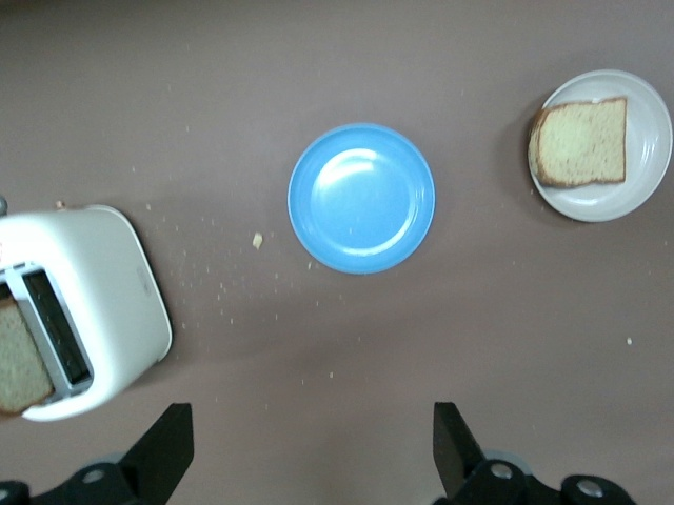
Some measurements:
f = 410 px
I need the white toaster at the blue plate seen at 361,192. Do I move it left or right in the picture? Right
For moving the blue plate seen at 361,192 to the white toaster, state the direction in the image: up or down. Down
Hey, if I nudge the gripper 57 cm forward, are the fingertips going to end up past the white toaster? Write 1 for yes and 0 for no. 1
